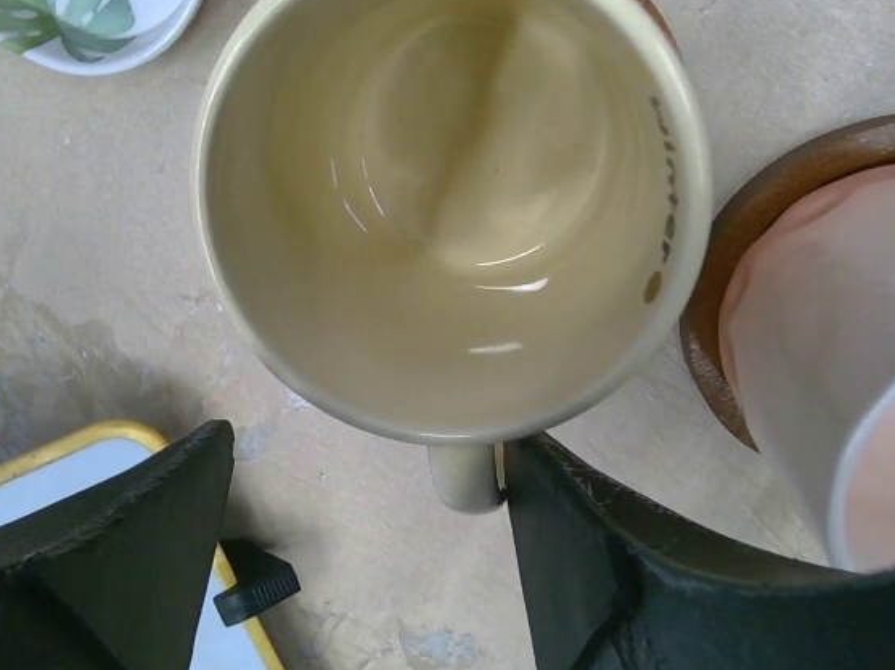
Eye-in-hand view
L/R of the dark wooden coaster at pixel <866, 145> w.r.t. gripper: right
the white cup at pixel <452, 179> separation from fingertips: 7.7 centimetres
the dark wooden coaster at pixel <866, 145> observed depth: 16.2 centimetres
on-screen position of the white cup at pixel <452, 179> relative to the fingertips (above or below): above
